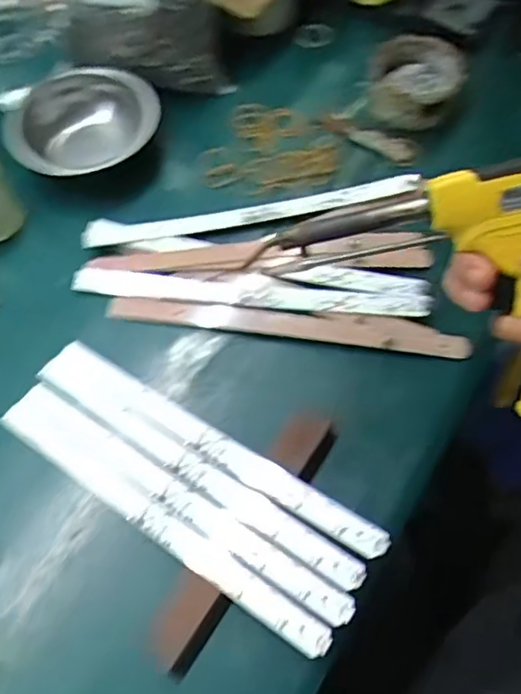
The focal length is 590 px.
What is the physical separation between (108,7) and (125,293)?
26.9cm

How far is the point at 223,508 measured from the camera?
0.40m

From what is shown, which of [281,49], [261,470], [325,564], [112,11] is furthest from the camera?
[281,49]

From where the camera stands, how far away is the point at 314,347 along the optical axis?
471mm

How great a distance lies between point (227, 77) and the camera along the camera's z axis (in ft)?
2.01

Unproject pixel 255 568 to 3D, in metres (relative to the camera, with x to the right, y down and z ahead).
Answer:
(-0.003, 0.143, 0.374)

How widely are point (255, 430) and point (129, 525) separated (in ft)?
0.38

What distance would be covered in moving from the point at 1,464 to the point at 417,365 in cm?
32.4

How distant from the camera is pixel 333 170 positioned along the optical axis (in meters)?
0.56

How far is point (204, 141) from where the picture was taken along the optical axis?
63.3 cm

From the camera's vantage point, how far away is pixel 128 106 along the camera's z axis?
1.949 ft

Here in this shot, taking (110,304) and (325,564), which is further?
(110,304)

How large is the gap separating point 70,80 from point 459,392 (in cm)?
46.8

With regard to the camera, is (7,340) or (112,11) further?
(112,11)

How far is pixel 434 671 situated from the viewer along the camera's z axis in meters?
0.46

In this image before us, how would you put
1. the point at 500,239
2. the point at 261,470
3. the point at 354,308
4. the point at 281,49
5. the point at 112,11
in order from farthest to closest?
1. the point at 281,49
2. the point at 112,11
3. the point at 354,308
4. the point at 261,470
5. the point at 500,239

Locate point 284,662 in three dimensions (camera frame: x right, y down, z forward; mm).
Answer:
(15, 197, 361)

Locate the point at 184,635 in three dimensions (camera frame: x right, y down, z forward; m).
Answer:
(-0.048, 0.184, 0.368)

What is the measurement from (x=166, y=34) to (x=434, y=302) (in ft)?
1.16

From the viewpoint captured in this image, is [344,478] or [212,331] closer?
[344,478]

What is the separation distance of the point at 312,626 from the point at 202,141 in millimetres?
484

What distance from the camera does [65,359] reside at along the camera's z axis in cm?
47.4

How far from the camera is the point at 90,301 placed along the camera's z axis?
497 mm
